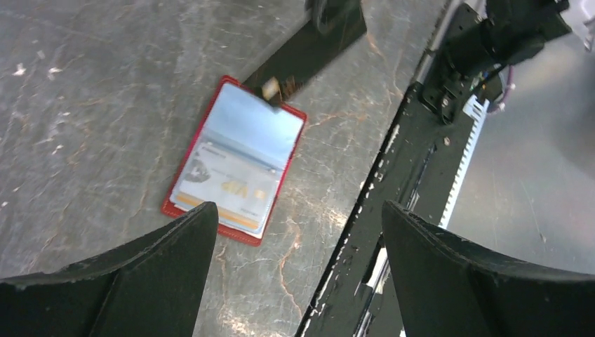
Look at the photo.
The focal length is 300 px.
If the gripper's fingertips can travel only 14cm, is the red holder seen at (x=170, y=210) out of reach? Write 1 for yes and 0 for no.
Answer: 1
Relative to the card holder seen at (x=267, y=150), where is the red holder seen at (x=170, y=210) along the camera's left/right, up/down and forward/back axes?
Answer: Left by 8.9cm, down by 5.9cm and back by 3.8cm.
